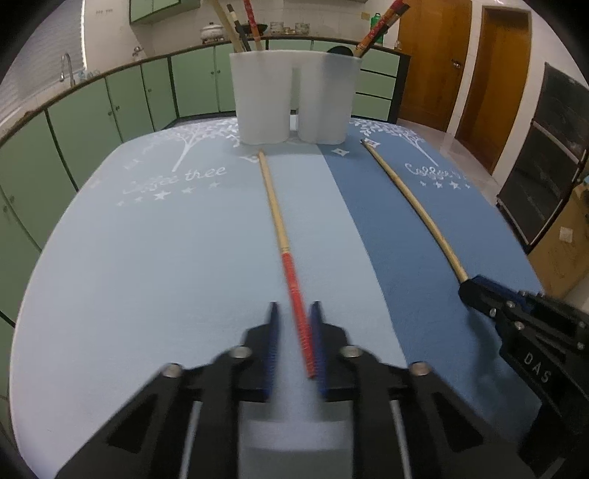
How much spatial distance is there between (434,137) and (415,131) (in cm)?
24.7

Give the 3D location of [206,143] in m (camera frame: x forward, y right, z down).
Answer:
(0.272, -0.122, -0.148)

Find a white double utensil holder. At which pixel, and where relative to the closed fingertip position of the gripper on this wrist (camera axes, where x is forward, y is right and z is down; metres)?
(264,99), offset (0.087, -0.035, -0.209)

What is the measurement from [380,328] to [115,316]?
0.177 m

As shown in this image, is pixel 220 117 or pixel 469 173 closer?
pixel 469 173

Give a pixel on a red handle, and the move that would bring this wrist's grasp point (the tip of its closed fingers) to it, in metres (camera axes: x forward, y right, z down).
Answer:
(296, 294), offset (0.002, 0.001, -0.008)

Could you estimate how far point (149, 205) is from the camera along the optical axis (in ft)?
0.618

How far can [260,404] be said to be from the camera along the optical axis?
0.095m

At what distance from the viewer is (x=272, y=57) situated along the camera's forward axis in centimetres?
17.4

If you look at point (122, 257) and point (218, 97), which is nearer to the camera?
point (122, 257)

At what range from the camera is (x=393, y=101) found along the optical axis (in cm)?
157.2

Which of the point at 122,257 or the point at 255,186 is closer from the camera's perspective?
the point at 122,257

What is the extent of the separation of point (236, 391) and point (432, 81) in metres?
3.021

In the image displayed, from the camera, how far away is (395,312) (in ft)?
0.425

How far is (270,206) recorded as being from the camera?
7.36 inches

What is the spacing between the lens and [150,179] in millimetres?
218

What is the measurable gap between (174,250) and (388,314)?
0.158 metres

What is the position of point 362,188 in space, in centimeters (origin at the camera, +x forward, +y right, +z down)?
(20.9, 6.7, -6.0)

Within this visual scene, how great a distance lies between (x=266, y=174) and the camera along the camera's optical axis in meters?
0.211
